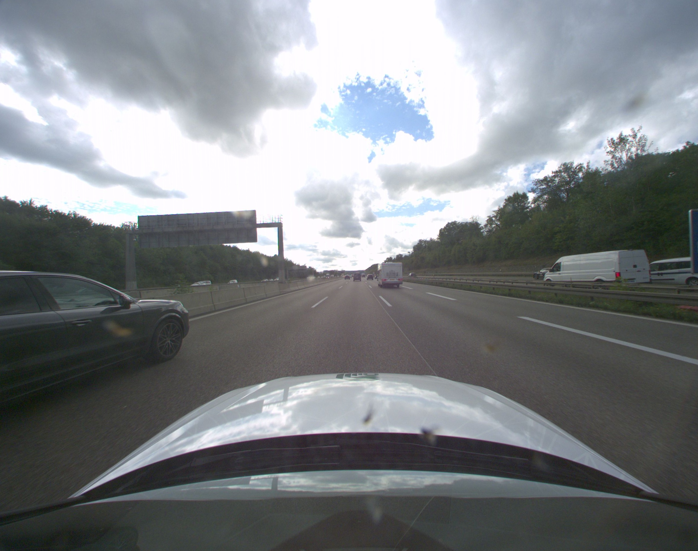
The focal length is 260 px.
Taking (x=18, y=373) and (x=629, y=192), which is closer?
(x=18, y=373)

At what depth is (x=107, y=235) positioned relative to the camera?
60314 millimetres

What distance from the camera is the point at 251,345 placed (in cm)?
573

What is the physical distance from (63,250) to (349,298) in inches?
2179

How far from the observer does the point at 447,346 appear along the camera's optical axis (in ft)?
17.5

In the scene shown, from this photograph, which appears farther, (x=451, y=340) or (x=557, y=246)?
(x=557, y=246)

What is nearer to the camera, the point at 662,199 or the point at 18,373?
the point at 18,373

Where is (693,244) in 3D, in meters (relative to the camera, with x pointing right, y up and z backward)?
(10.63, 0.90, -8.18)

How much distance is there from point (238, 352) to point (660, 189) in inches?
1753

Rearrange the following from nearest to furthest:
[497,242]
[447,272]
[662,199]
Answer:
[662,199] < [497,242] < [447,272]

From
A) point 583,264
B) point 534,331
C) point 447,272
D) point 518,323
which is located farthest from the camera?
point 447,272

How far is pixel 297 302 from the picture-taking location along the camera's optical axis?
14.8 metres

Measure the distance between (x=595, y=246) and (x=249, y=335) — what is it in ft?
141

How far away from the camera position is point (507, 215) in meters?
58.6

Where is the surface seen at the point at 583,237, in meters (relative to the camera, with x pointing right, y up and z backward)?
(30.94, 4.89, -35.27)

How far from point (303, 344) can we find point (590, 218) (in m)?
38.3

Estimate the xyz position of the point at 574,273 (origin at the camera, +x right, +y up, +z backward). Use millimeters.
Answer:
(16070, 15, -19026)

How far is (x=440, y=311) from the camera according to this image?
10186mm

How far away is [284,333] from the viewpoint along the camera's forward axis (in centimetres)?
677

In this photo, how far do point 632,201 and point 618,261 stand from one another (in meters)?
20.0

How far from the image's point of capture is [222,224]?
31.7m

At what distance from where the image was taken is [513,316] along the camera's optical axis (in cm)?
874

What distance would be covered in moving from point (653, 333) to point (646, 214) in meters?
33.4
